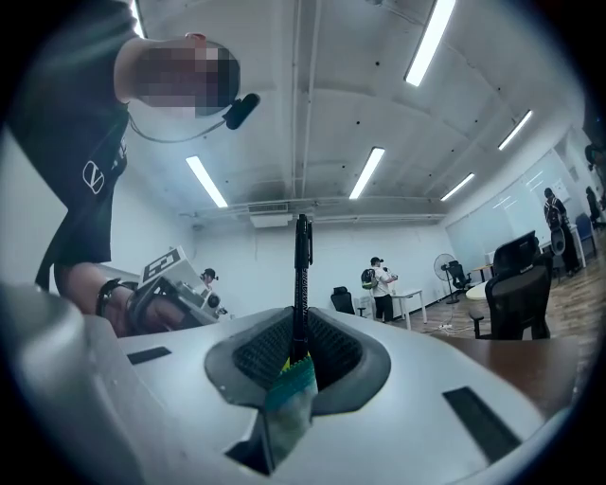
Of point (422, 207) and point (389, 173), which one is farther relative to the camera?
point (422, 207)

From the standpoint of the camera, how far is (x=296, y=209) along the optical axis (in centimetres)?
349.8

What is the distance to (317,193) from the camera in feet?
12.86

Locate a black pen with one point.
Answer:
(301, 269)

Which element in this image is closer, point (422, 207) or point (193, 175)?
point (193, 175)

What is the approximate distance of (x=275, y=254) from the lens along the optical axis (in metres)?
3.67

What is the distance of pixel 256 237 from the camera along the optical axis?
150.11 inches

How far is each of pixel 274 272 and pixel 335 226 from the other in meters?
2.07

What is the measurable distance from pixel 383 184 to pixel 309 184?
7.407 feet

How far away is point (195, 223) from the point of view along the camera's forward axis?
3.60 metres

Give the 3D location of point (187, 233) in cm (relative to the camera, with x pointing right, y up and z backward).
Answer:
(-316.4, 17.1, -332.5)

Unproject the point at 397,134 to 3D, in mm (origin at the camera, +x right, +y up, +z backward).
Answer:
(1969, 2206, -2255)

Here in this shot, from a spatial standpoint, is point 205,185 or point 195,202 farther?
point 195,202

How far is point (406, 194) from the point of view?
4275 mm

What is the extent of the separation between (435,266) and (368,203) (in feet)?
9.18

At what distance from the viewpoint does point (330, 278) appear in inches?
136.80

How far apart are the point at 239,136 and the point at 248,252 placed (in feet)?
8.84

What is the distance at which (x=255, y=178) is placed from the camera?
2.92 m
